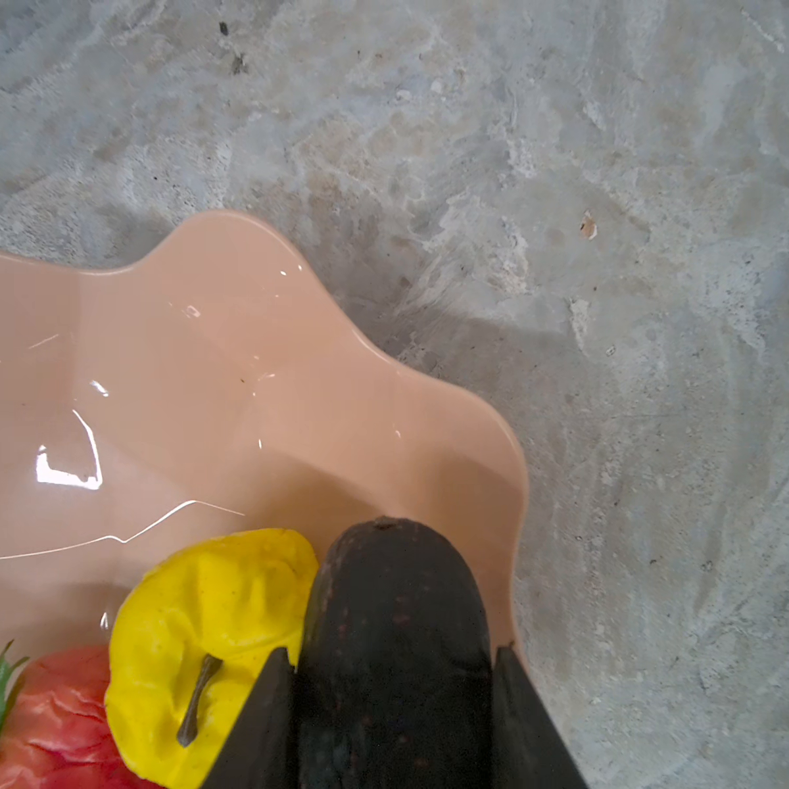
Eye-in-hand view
The yellow fruit at (x=222, y=601) never gets reached by a sideways scan starting at the image centre if the scan goes which way, right or left?
Answer: right
To push the yellow fruit at (x=222, y=601) away from the gripper, which side of it should your hand go on, left or right, as seen from the camera?
Answer: right
If the camera swivels sideways, in which direction, left or right, does the fruit bowl at (x=91, y=420) get centred before it is lost?
Answer: left
